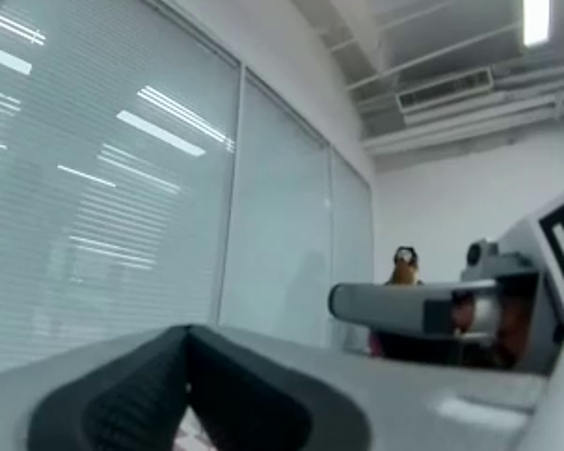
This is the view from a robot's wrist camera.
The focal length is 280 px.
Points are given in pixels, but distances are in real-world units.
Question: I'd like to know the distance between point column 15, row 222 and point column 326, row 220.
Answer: 1.96 m

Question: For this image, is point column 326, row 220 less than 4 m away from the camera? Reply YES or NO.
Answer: YES

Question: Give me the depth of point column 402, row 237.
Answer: 3.21 m

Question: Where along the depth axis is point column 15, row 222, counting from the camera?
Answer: 0.54 m

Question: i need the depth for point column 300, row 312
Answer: 1.80 m

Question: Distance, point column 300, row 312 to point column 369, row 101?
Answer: 2.63 m

